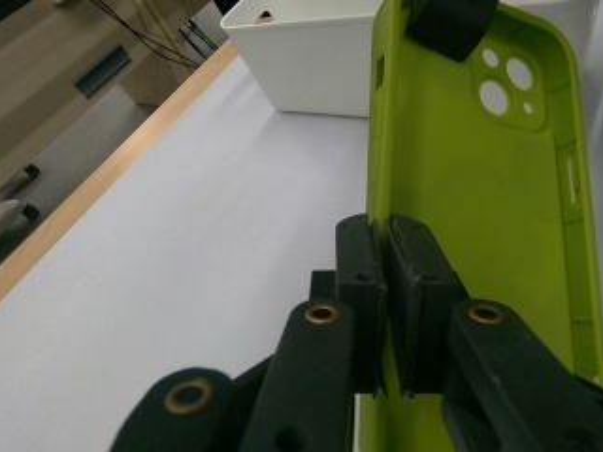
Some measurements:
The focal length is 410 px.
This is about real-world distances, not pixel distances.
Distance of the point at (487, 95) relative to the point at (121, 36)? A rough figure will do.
Looks like 159 cm.
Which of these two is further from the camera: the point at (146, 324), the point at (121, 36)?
It would be the point at (121, 36).
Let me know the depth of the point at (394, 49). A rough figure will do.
I'd say 11 cm.
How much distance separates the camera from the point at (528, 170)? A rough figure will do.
About 12 cm.
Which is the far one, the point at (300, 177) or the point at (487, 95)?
I think the point at (300, 177).
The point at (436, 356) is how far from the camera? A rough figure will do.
It's about 7 cm away.
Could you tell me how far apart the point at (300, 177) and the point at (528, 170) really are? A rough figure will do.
It's about 23 cm.
